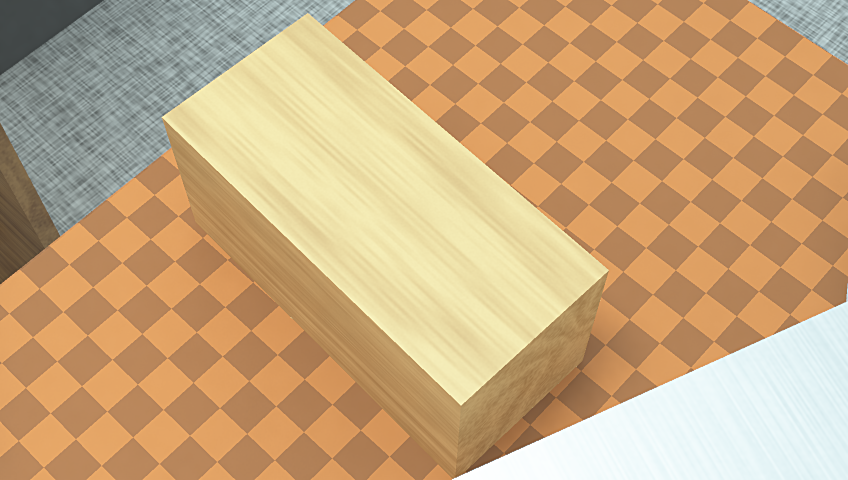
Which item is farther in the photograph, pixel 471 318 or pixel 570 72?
pixel 570 72

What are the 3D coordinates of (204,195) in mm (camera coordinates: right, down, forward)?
(-70, -14, 380)

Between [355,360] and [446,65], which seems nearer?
[355,360]

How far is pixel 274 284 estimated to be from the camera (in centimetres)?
38.5

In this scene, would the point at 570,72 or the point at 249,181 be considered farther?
the point at 570,72

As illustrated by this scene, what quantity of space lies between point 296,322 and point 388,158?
7.4cm

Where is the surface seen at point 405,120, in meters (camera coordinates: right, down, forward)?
(-0.006, -0.036, 0.359)

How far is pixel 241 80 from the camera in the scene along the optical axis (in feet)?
1.202

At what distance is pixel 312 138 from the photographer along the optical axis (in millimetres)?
356

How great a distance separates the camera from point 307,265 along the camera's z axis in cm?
34.1

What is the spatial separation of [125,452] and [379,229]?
0.364 ft

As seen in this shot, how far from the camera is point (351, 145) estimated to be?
1.164ft

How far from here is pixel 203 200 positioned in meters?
0.386

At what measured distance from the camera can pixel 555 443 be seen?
0.536 ft

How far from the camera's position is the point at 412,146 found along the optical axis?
0.355 meters

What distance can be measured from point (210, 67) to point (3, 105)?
27.7 centimetres

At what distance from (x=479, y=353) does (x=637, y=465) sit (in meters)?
0.161
